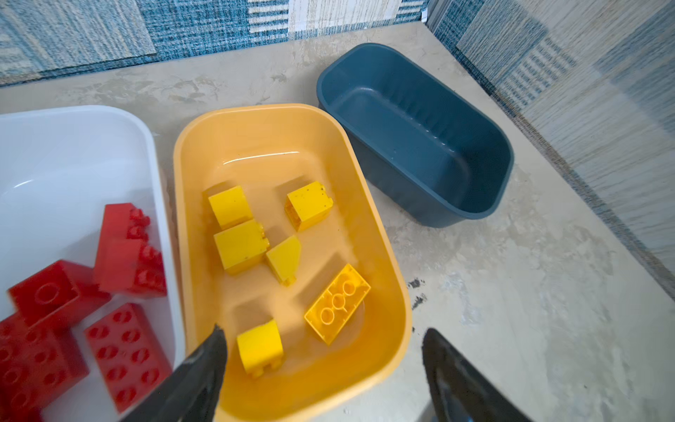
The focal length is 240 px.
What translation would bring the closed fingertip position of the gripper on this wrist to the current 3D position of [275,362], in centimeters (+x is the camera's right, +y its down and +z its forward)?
(-4.0, 7.4, 10.3)

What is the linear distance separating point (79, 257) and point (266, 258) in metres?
0.164

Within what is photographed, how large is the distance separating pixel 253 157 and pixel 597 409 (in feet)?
1.513

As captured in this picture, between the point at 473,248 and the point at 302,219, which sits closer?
the point at 302,219

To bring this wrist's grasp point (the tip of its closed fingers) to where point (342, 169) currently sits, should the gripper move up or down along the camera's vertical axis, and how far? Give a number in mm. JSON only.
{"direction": "up", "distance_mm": 85}

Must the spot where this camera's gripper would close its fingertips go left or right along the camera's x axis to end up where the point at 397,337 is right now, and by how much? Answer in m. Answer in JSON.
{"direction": "right", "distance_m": 0.058}

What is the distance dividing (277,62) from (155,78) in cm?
16.9

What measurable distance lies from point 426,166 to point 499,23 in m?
0.354

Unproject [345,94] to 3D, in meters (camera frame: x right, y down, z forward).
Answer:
(0.033, -0.154, 0.355)

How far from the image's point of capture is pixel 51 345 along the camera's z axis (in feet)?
0.554

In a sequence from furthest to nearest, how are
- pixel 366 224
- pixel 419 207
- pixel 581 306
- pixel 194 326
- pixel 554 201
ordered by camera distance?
pixel 554 201
pixel 581 306
pixel 419 207
pixel 366 224
pixel 194 326

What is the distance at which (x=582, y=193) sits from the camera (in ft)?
1.438

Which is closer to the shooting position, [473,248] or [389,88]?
[473,248]

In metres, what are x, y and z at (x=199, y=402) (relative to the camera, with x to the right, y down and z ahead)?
(-0.040, 0.060, 0.076)

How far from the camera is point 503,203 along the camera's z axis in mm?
349

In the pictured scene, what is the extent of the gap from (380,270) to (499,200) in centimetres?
15.7

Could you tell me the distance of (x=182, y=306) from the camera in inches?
6.35

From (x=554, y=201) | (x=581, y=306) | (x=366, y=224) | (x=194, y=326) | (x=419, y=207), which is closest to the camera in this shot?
(x=194, y=326)

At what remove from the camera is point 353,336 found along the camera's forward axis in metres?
0.230

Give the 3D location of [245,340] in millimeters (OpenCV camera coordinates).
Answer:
(-61, 100, 184)

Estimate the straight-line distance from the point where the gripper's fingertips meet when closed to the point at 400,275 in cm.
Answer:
12.4

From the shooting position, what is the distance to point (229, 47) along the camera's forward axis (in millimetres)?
386

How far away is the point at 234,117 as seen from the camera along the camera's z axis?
23.6cm

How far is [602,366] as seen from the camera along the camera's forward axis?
0.908 ft

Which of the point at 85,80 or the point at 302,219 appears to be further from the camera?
the point at 85,80

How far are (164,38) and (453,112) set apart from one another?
417 millimetres

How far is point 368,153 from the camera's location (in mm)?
262
